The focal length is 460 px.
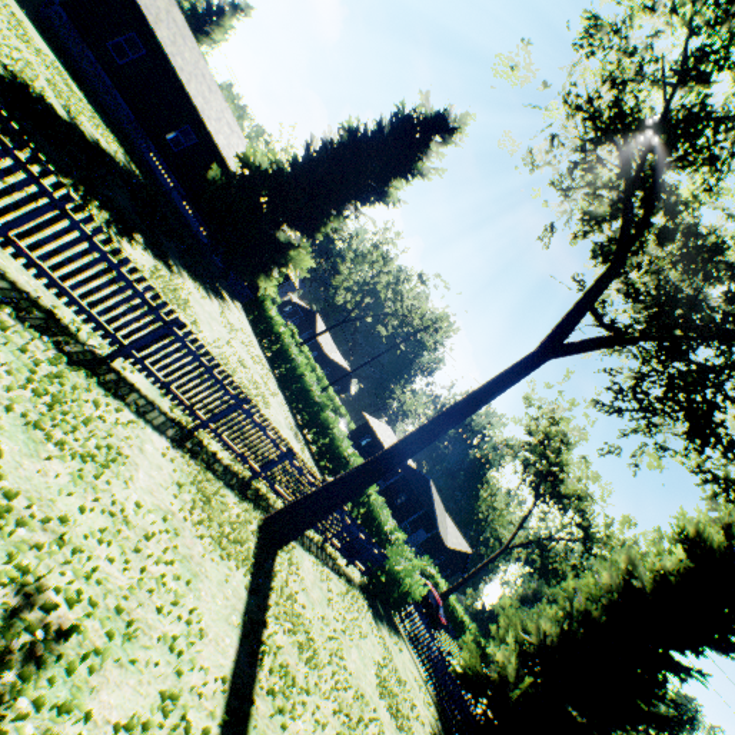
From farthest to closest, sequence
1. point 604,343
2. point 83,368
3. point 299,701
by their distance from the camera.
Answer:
point 604,343, point 299,701, point 83,368

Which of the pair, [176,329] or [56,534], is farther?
[176,329]

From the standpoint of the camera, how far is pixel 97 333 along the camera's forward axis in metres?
8.50

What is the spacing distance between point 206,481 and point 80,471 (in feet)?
12.0

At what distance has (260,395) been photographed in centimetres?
2109

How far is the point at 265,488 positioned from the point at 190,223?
28.7 meters

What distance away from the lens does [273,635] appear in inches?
322

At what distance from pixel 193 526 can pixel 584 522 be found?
38290mm

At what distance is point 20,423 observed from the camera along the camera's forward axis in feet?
17.4

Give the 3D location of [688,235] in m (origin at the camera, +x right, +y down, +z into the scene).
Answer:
(9.97, -4.12, 13.40)

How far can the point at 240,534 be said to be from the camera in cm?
943

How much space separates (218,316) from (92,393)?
15.9 m

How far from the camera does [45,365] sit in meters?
6.22

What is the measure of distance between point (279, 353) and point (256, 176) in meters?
11.8

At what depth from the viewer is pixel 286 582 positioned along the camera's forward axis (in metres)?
10.4

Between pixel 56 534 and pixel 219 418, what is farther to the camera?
pixel 219 418

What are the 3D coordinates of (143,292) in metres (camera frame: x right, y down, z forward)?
(-3.72, -1.28, 7.89)

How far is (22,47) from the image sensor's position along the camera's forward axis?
1558 centimetres

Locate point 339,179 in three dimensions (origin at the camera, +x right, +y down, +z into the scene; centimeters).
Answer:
(-167, -1171, 2811)

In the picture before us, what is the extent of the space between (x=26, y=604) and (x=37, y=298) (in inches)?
187

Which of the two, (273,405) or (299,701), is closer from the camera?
(299,701)

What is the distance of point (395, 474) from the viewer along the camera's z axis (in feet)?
190

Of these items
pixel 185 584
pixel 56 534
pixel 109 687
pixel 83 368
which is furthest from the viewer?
pixel 83 368
